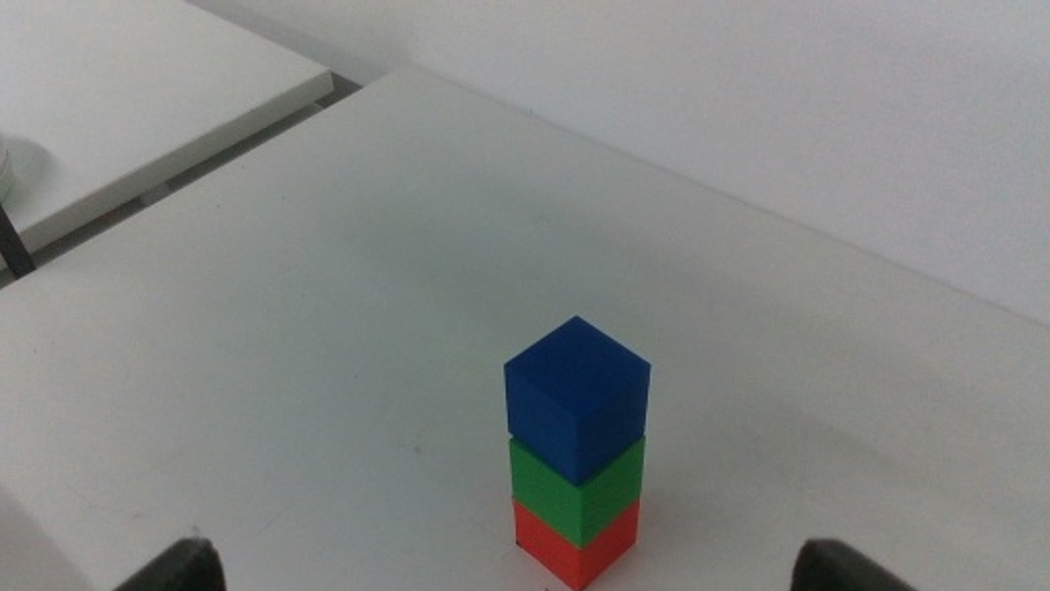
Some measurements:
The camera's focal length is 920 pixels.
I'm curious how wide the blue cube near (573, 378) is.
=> Just about 6.8 cm.
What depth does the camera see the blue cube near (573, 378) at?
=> Estimated at 42.2 cm.
